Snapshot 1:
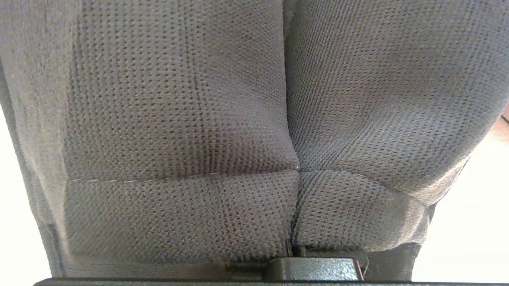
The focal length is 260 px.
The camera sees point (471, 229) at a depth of eighty-two centimetres.
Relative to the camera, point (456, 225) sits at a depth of eighty-three centimetres.
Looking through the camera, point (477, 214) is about eighty-six centimetres away.
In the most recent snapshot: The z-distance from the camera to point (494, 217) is eighty-six centimetres.
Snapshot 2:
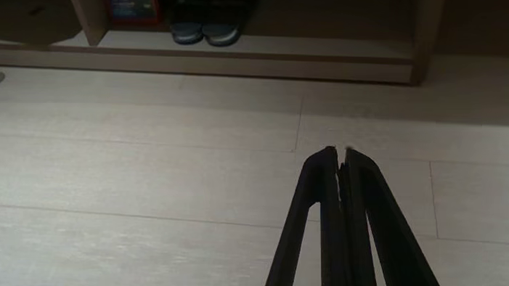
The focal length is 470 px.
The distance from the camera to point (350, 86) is one hundred sixteen centimetres.
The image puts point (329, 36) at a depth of one hundred nineteen centimetres.
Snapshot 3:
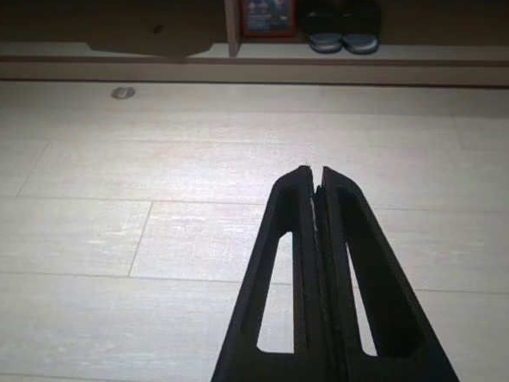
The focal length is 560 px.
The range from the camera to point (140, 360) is eighty-five centimetres.
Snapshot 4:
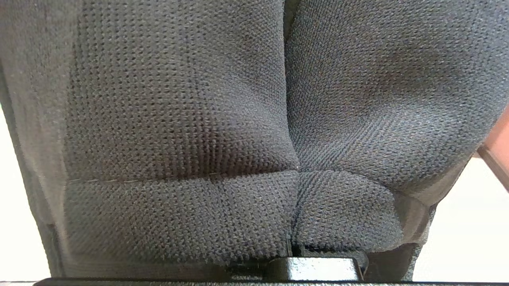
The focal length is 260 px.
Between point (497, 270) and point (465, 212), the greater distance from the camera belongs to point (465, 212).
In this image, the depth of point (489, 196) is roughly ninety-one centimetres.
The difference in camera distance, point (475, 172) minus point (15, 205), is sixteen centimetres.
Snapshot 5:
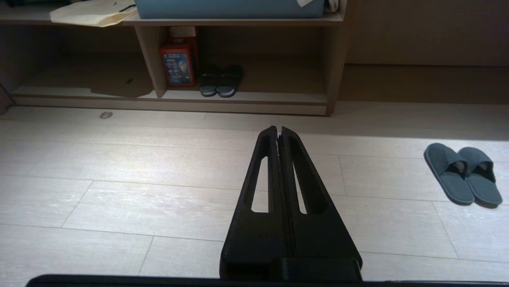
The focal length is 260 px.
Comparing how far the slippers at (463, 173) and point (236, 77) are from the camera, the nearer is the slippers at (463, 173).
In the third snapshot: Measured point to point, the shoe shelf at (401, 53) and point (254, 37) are thirty-eight centimetres apart.
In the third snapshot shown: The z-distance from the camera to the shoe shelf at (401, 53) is one hundred thirty-seven centimetres.
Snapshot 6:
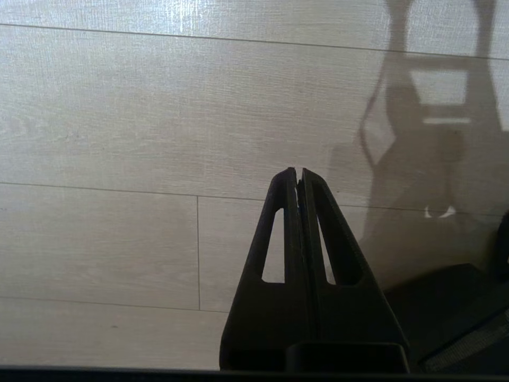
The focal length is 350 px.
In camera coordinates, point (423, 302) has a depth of forty-six centimetres.
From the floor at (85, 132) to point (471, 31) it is forty-seven centimetres.
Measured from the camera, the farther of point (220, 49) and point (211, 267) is point (211, 267).
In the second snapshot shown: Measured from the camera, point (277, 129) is one hundred eight centimetres away.
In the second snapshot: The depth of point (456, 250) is eighty-two centimetres.
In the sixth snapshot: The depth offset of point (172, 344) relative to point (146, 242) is eight centimetres.
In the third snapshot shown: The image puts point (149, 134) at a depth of one hundred twenty-nine centimetres.
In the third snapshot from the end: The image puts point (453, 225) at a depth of eighty-three centimetres.
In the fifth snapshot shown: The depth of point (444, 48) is one hundred forty-four centimetres.
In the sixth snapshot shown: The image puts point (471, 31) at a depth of thirty-eight centimetres.
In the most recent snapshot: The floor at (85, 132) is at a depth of forty-four centimetres.
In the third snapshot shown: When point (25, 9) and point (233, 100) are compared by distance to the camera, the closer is point (233, 100).
